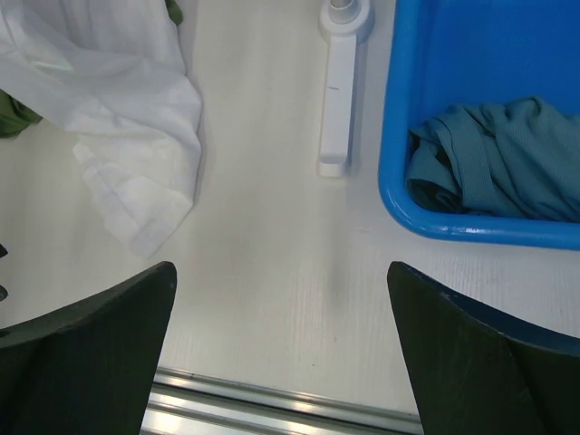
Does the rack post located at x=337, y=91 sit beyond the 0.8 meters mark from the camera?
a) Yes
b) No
b
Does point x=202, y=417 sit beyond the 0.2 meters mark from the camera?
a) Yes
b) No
a
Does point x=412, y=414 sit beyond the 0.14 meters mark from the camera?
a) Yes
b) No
a
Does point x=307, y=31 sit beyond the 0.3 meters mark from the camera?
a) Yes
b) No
a
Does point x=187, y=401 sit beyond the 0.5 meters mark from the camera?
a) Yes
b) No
b
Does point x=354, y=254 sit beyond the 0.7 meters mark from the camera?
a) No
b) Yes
a
